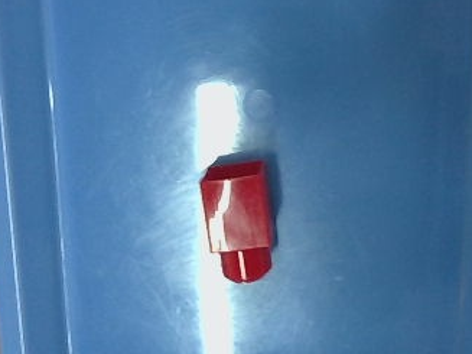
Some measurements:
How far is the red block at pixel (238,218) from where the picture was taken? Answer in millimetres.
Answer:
320 mm
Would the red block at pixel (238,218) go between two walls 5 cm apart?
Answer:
Yes
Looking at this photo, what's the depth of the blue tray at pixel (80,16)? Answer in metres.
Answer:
0.330 m
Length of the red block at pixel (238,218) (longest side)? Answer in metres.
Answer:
0.065 m
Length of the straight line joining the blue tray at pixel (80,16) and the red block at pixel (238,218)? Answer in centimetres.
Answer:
12.7 cm
